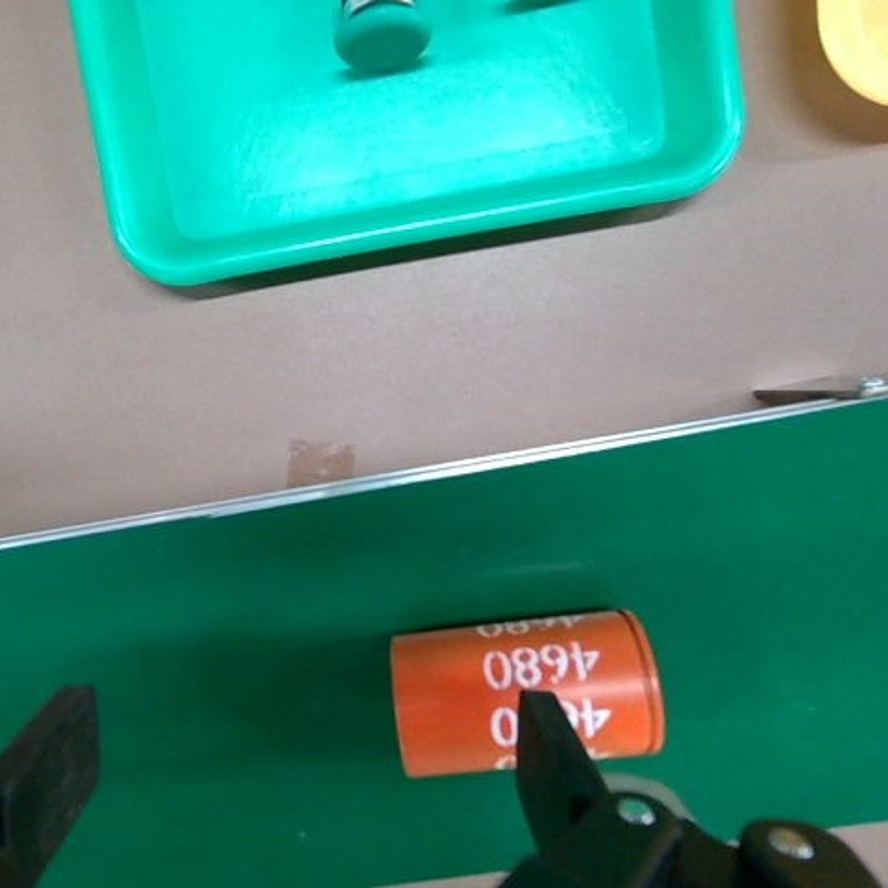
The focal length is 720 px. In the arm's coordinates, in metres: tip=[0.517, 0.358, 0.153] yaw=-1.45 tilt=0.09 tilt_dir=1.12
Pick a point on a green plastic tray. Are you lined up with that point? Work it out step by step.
Green plastic tray: at (252, 156)
Spot straight below the gripper: (348, 598)
Offset right in the image ≈ -0.043 m
Offset up in the image ≈ 0.175 m
Image right, in the arm's axes = (cos(yaw), sin(yaw)) = (cos(-1.45), sin(-1.45)) = (0.121, -0.993)
Image up, in the arm's axes = (-sin(yaw), cos(yaw)) = (0.993, 0.121)
Move = offset right × image right + offset up × image up = -0.043 × (0.121, -0.993) + 0.175 × (0.993, 0.121) = (0.169, 0.064) m
New position = tip + move = (0.517, 0.358) + (0.169, 0.064) = (0.686, 0.422) m
Distance to move = √(0.169² + 0.064²) = 0.181 m
Lined up (within 0.02 m)? 0.181 ≥ 0.02, so no
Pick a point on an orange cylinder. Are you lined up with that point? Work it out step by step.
Orange cylinder: at (461, 679)
Spot straight below the gripper: (348, 598)
Offset right in the image ≈ 0.038 m
Offset up in the image ≈ -0.019 m
Image right, in the arm's axes = (cos(yaw), sin(yaw)) = (cos(-1.45), sin(-1.45)) = (0.121, -0.993)
Image up, in the arm's axes = (-sin(yaw), cos(yaw)) = (0.993, 0.121)
Move = offset right × image right + offset up × image up = 0.038 × (0.121, -0.993) + (-0.019) × (0.993, 0.121) = (-0.014, -0.040) m
New position = tip + move = (0.517, 0.358) + (-0.014, -0.040) = (0.503, 0.318) m
Distance to move = √((-0.014)² + (-0.040)²) = 0.042 m
Lined up (within 0.02 m)? 0.042 ≥ 0.02, so no
